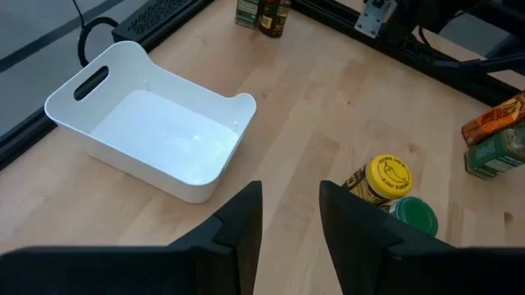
(1) Robot, is the white tray @ x=148, y=123 under 20 cm from your finger tips?
Solution: Nope
